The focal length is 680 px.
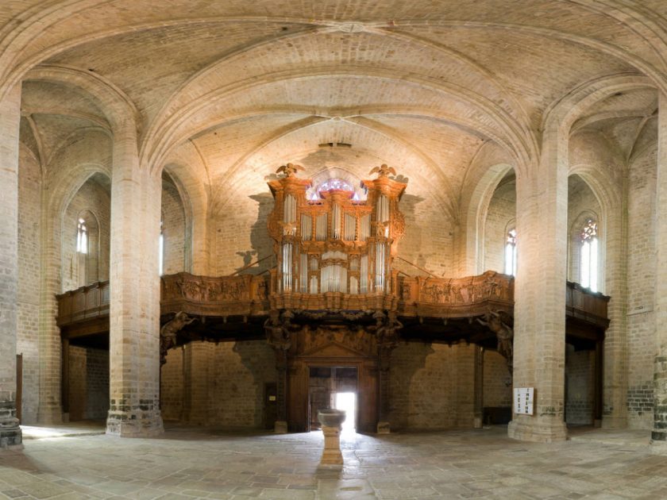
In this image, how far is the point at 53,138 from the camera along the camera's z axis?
2066 centimetres

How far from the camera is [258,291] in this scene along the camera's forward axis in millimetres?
19656

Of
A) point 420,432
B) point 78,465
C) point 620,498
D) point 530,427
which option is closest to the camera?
point 620,498

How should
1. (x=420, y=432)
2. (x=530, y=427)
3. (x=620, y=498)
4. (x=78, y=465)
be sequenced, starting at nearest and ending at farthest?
(x=620, y=498)
(x=78, y=465)
(x=530, y=427)
(x=420, y=432)

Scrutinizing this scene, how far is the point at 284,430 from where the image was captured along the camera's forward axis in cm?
1998

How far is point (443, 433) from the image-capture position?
63.8ft

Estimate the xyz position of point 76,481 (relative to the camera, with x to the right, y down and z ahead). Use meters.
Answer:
(-3.80, 3.43, 10.13)

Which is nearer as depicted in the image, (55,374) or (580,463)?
(580,463)

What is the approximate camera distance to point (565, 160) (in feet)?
57.2

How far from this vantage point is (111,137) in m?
18.1

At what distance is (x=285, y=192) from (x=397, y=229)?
11.2 ft

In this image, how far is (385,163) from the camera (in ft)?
77.6

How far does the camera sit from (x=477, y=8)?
45.6 ft

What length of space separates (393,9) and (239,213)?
36.3 feet

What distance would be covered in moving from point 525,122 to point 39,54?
1148 cm

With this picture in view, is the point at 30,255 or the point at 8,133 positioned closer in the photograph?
the point at 8,133

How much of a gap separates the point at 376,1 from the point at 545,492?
9.76m

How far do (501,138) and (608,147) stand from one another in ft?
13.9

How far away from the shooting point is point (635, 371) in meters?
19.8

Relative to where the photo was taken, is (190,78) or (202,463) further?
(190,78)

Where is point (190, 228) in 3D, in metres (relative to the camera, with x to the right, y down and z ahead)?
(-4.94, -0.75, 23.59)

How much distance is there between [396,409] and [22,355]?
1170 cm

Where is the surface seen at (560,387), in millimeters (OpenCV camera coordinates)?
(5419, 3293, 16359)
